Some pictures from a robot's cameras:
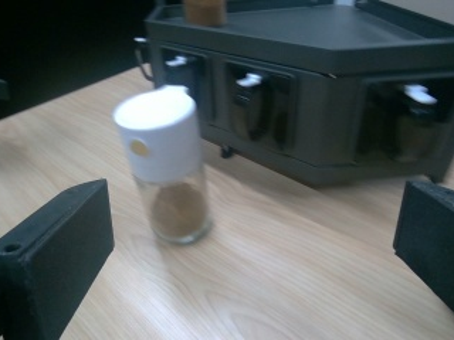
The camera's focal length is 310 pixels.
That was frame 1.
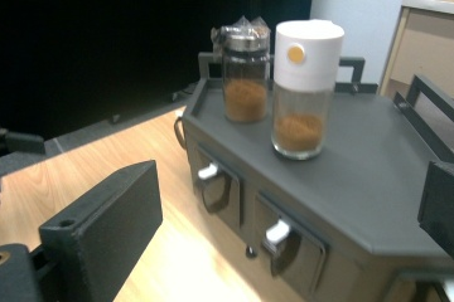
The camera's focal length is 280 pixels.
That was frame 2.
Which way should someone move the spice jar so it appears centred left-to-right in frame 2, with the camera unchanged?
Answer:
Left
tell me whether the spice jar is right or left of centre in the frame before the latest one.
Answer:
Left
